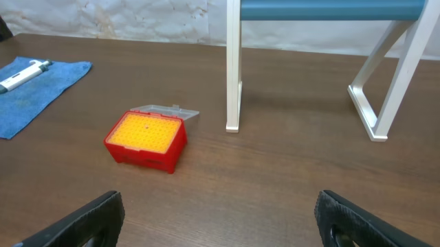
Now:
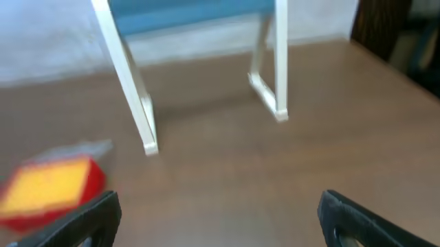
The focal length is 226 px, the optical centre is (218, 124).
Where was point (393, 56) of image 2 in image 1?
out of view
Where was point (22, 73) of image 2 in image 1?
[141, 31]
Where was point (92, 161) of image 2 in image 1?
[182, 126]
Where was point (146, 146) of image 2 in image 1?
[229, 126]
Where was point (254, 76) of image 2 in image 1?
[356, 88]
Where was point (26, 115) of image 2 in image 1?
[137, 68]
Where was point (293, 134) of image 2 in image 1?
[387, 163]
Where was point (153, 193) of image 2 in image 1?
[225, 171]
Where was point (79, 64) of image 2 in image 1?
[186, 33]
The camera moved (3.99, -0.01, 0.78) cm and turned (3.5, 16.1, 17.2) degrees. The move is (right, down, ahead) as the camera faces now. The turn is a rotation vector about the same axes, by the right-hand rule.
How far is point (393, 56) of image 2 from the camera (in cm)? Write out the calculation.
In image 1: out of view, so can't triangulate
Depth by eye ≈ 93.3 cm
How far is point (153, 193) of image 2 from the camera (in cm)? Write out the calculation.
In image 1: (225, 171)
Lens distortion: small
Without the rotation = (225, 171) rotated by (-3.5, -16.1, -17.2) degrees = (177, 192)
Disparity in x = 177 - 153 = 24 px
Pixels from centre = 177 - 218 = -41 px
Depth = (focal length · move right - pixels from centre · move ahead) / disparity = (226 · 3.99 - (-41) · 0.78) / 24 = (901.74 - (-31.98)) / 24 = 933.72 / 24 = 38.9 cm
